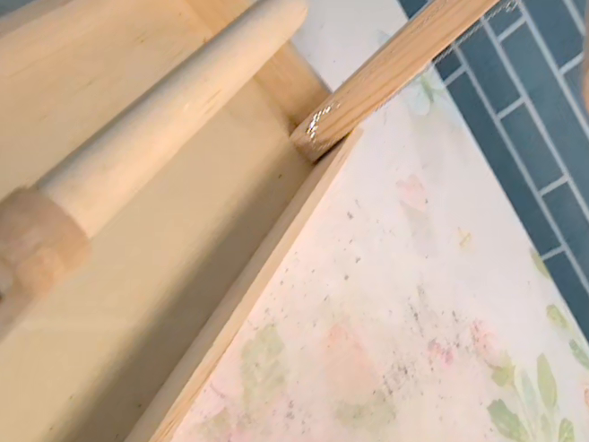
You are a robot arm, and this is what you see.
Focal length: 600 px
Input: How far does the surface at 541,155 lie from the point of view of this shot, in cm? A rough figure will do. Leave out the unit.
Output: 63
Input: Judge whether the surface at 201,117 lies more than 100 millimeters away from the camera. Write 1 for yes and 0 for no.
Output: 1
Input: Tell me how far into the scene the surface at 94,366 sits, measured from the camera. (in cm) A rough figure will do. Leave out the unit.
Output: 28
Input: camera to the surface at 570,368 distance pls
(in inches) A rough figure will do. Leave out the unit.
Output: 21
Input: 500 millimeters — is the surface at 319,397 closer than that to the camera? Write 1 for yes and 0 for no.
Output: 1
